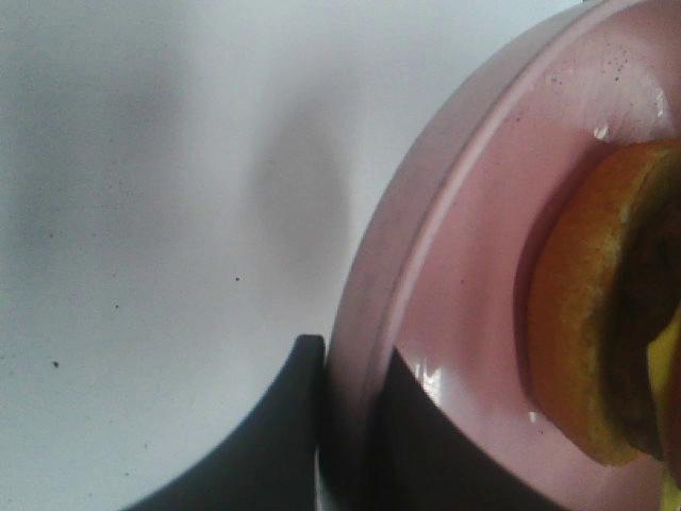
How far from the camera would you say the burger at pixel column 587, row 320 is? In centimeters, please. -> Its depth is about 13.6 cm.
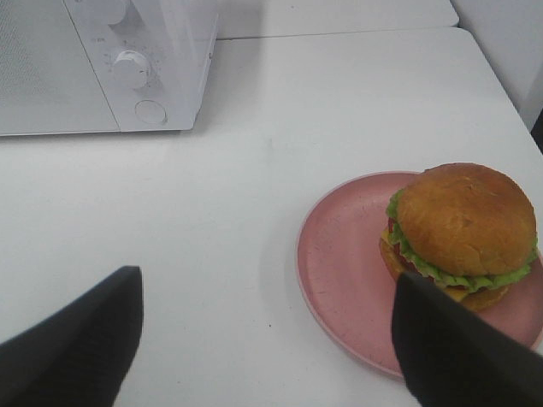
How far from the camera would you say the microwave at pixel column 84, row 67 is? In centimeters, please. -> Its depth is about 46.5 cm.
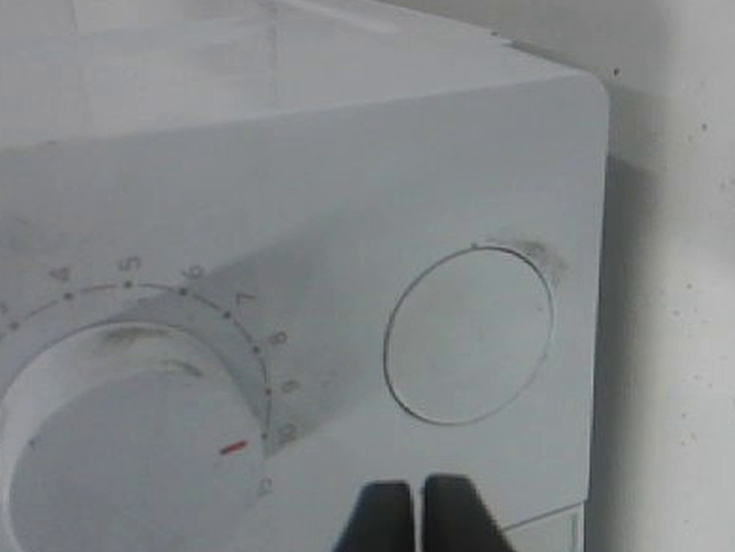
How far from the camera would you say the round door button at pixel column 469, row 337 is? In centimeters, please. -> Its depth is about 17.1 cm.
